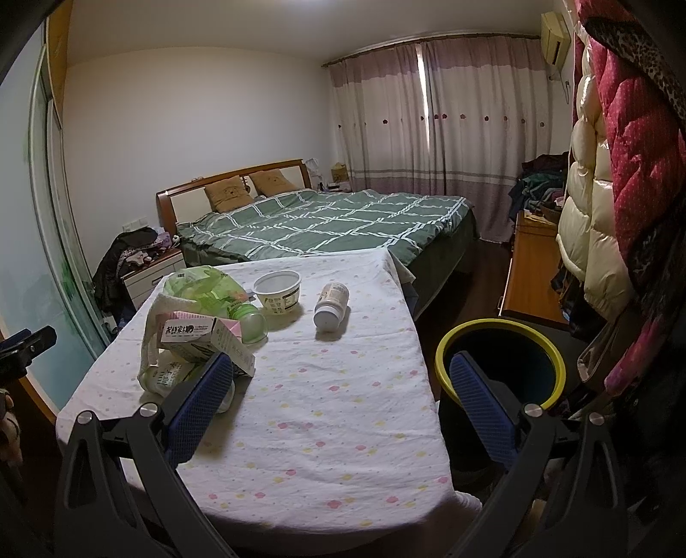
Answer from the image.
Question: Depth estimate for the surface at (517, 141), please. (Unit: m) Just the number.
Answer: 2.1

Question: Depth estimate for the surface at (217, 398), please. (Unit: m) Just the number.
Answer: 0.1

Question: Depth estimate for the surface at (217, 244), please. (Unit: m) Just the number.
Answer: 1.7

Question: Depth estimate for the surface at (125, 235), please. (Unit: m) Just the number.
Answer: 1.6

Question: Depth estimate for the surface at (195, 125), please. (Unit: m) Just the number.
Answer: 2.0

